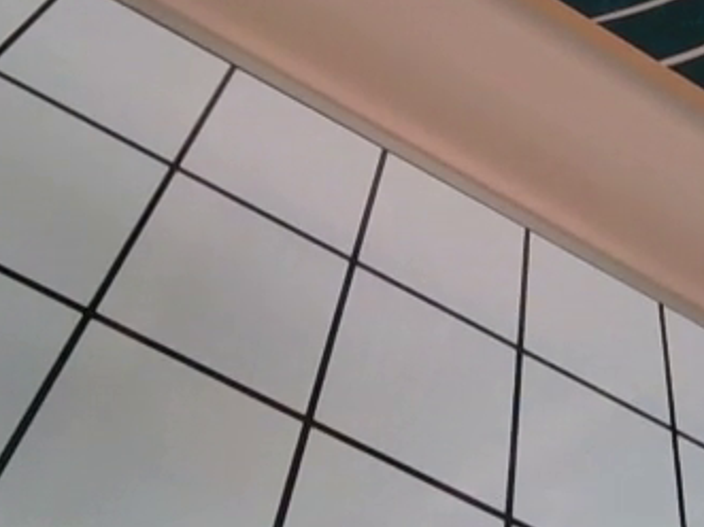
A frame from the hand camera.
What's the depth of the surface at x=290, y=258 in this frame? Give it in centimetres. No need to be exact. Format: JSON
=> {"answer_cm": 41}
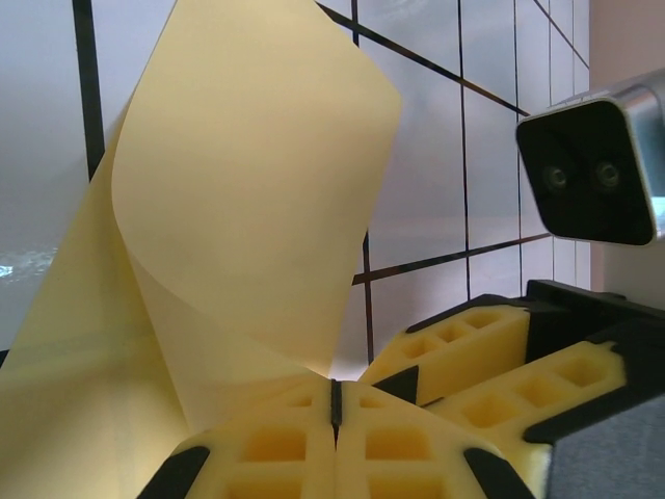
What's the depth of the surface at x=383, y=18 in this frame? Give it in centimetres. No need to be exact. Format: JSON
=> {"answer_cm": 18}
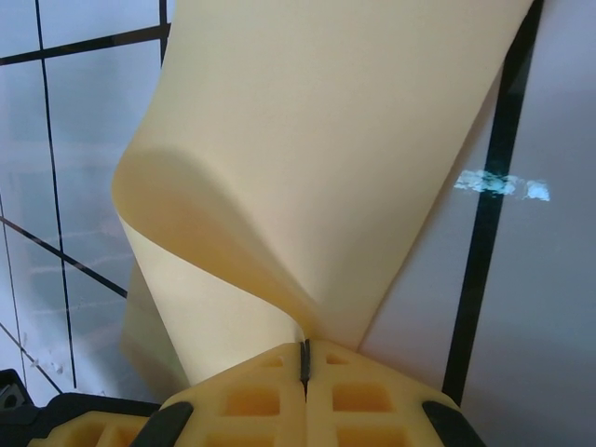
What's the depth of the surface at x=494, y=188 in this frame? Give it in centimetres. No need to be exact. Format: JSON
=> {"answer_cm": 6}
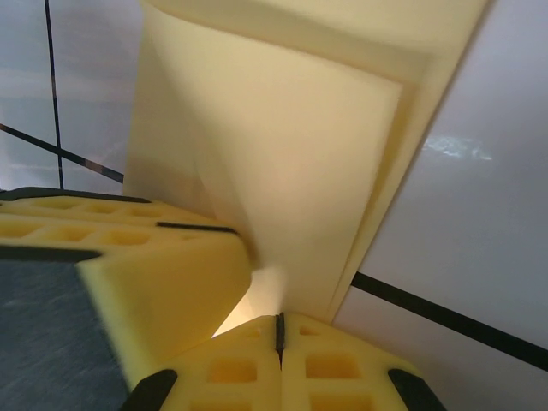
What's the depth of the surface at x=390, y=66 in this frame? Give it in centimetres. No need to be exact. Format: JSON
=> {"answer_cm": 7}
